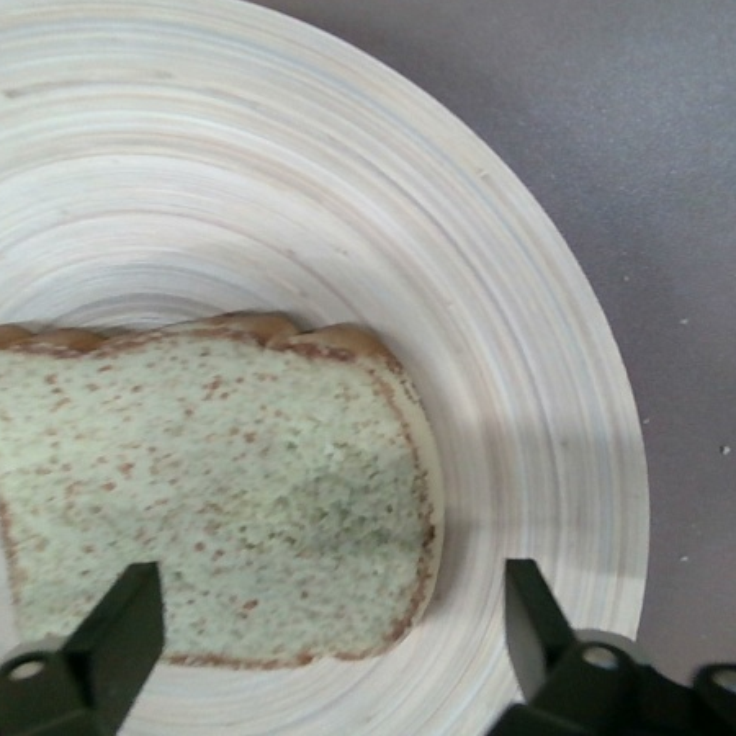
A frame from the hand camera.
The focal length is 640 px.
1. how far r the fingers from the plate at pixel 535,326
(in mm)
That's about 85 mm.
2. What side-to-side motion aligns the claw with the bread at pixel 206,491, in mm?
Something like 38 mm to the left.
3. Camera distance of the bread at pixel 206,491, in mm?
Roughly 185 mm from the viewpoint.
